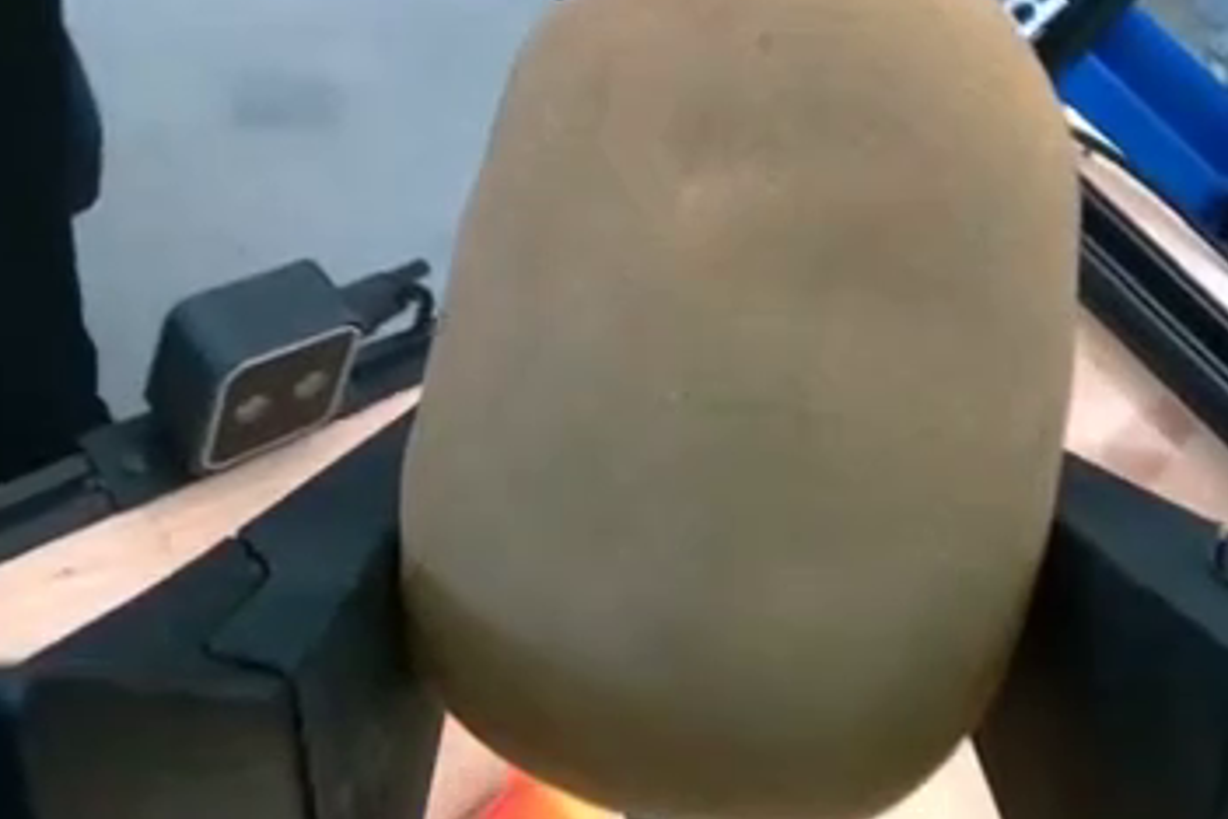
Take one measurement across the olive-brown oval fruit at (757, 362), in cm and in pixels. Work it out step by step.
True size ~ 4.4 cm
Edges: (449, 288), (1065, 437)
Size in pixels = sqrt((1065 - 449)**2 + (437 - 288)**2) = 634 px
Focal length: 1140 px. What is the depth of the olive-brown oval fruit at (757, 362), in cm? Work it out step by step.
Depth = focal length * true size / size in pixels = 1140 * 4.4 / 634 = 7.9 cm
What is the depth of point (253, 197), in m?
1.523
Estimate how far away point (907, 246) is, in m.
0.074
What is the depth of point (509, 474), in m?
0.075
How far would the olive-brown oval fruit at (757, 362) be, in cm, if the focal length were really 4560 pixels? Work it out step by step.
Depth = focal length * true size / size in pixels = 4560 * 4.4 / 634 = 31.6 cm
